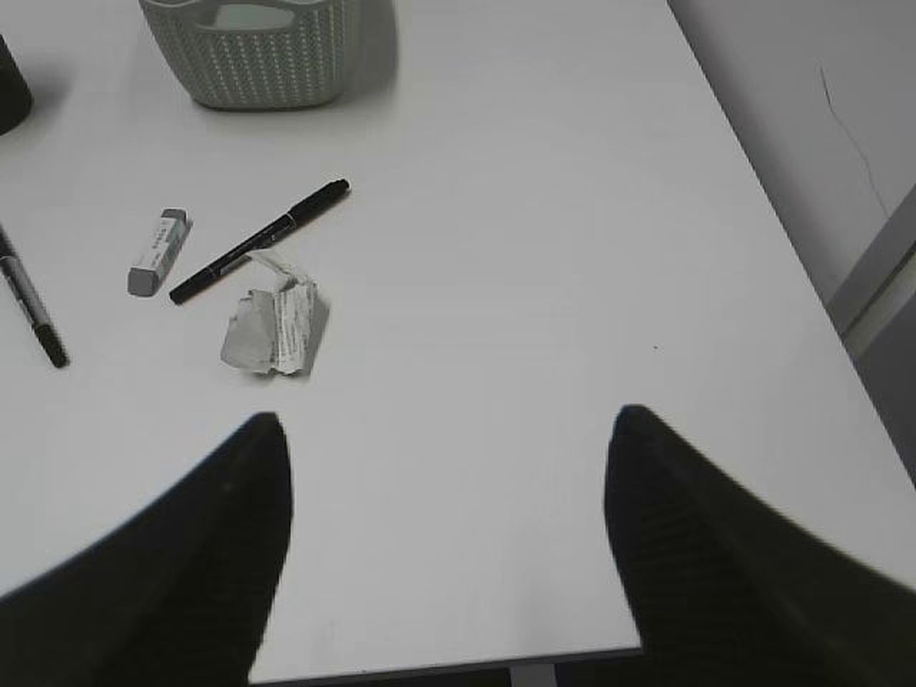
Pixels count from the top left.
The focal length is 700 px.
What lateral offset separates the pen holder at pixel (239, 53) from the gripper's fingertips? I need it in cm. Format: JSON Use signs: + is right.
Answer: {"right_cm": -13.7}
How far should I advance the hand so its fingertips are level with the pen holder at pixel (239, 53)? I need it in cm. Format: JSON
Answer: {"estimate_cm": 41.4}
